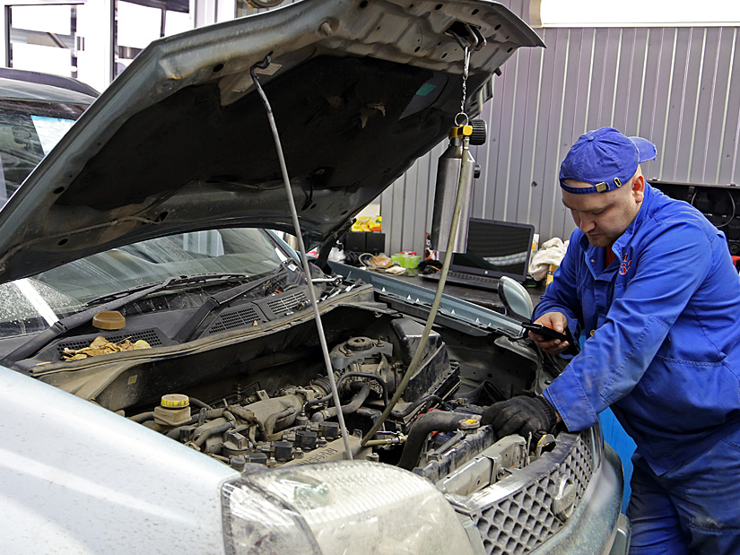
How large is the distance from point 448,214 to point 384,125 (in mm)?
415

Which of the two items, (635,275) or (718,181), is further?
(718,181)

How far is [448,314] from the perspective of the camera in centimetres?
276

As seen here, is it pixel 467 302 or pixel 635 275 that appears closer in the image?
pixel 635 275

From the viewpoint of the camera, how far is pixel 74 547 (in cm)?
113

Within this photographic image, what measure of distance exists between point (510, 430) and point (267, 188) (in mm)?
1076

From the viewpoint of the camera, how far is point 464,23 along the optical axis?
1.68 m

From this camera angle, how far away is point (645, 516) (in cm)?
218

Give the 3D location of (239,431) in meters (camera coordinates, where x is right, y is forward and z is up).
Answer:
(-0.34, 1.85, -0.40)

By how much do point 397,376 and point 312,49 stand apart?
1.25 metres

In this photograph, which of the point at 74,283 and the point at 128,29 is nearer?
the point at 74,283

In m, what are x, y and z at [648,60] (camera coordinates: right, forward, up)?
(2.01, 5.12, 1.57)

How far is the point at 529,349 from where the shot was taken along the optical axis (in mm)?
2482

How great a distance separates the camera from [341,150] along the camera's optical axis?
2224 mm

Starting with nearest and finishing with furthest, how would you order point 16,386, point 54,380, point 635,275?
point 16,386, point 54,380, point 635,275

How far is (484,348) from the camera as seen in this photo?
8.73ft

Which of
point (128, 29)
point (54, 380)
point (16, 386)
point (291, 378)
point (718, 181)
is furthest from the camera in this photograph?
point (128, 29)

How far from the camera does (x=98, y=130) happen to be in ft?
4.58

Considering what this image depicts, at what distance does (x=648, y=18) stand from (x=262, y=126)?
4.09 metres

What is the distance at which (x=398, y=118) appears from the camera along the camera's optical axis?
216cm

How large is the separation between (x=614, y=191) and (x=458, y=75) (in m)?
0.55

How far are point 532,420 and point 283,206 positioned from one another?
3.65 feet

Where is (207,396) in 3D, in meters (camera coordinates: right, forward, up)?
(-0.50, 2.18, -0.37)
